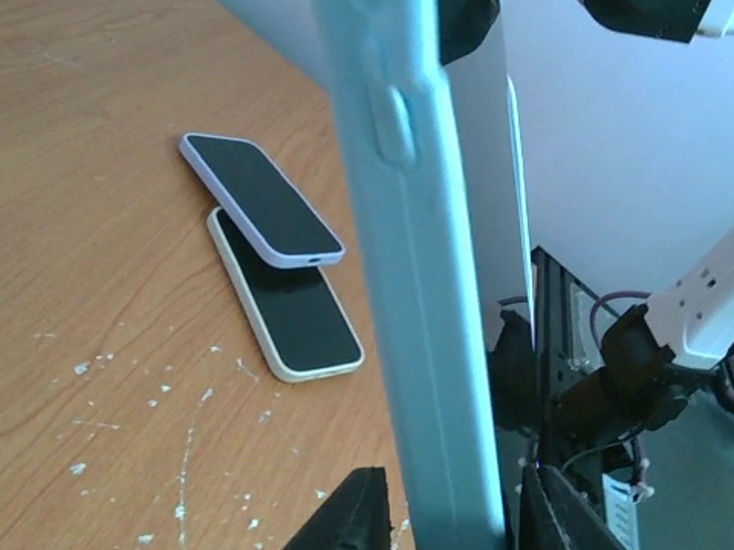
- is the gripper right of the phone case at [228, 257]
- yes
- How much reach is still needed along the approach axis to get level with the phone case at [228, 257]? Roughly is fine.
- approx. 32 cm
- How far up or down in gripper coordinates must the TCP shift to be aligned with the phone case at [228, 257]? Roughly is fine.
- down 9 cm
